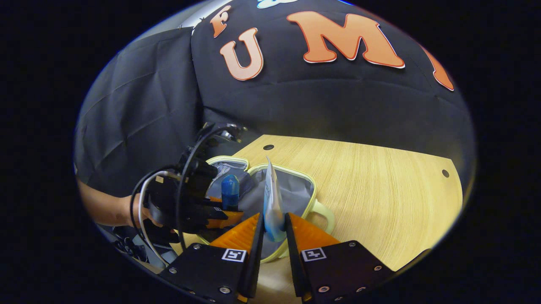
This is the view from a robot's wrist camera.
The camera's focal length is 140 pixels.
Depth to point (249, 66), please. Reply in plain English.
Estimated at 49.4 cm.
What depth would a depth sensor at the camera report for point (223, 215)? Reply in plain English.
That's 20.0 cm.
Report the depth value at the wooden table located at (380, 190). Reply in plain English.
28.6 cm from the camera.
